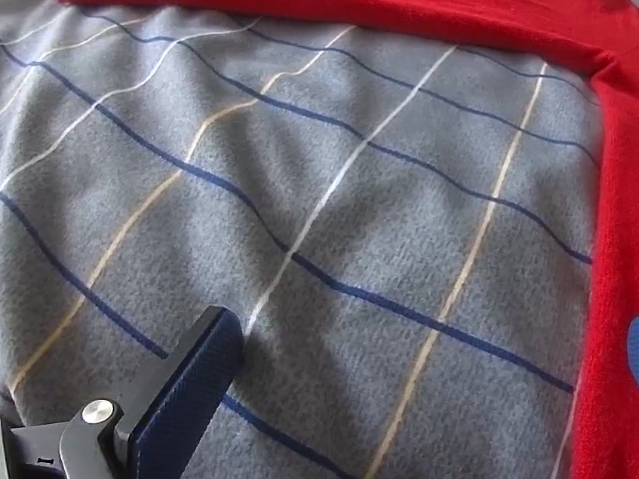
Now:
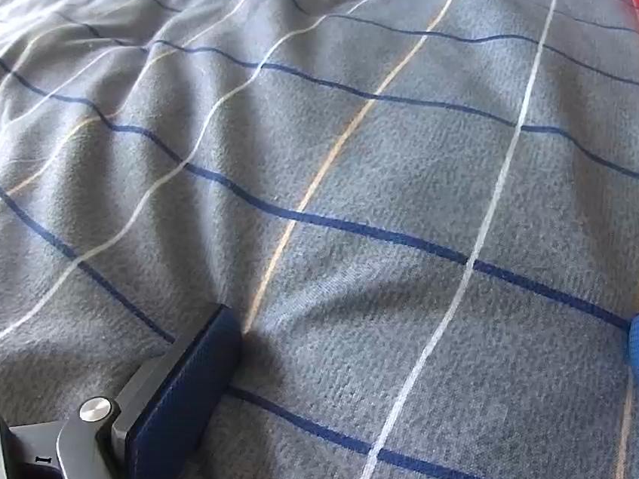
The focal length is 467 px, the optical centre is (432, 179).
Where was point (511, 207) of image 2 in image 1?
[442, 79]
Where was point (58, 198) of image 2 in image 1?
[170, 31]
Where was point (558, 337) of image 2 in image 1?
[456, 130]
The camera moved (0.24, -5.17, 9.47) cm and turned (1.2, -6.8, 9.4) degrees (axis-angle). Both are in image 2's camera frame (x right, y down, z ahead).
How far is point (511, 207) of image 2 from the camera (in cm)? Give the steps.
Match in image 1: (442, 79)
Lens distortion: small
Without the rotation = (442, 79) rotated by (-1.2, 6.8, -9.4) degrees = (482, 84)
Parallax in y = 84 - 207 = -123 px
Pixels from centre = 84 - 179 = -95 px
Depth = (focal length * move down - pixels from centre * move ahead) / parallax = (467 * (-5.17) - (-95) * 9.47) / (-123) = (-2414.39 - (-899.65)) / (-123) = -1514.74 / (-123) = 12.3 cm
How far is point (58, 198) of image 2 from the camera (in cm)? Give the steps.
Match in image 1: (170, 31)
Lens distortion: too large to triangulate
Estimated depth ~ 10.6 cm
